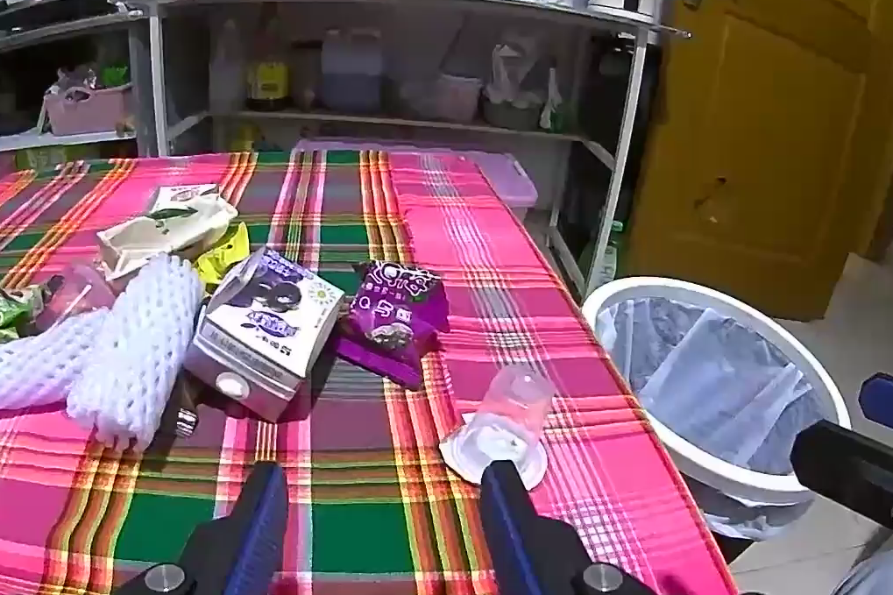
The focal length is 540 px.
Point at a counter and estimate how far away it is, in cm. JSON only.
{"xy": [483, 247], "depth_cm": 41.3}
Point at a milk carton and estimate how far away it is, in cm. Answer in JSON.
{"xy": [264, 335], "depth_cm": 22.8}
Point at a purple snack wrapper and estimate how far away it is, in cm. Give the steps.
Location: (395, 326)
Edge pixels: (373, 372), (417, 268)
Size in the image = √((417 - 373)² + (372 - 268)²) = 113 px
Physical size ≈ 5.9 cm
Distance = focal length · physical size / size in the image = 540 · 5.9 / 113 = 28.2 cm
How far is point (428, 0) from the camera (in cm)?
94.2
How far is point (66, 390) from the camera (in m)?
0.231
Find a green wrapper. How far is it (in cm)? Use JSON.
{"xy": [5, 313], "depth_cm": 24.1}
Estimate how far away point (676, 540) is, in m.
0.196
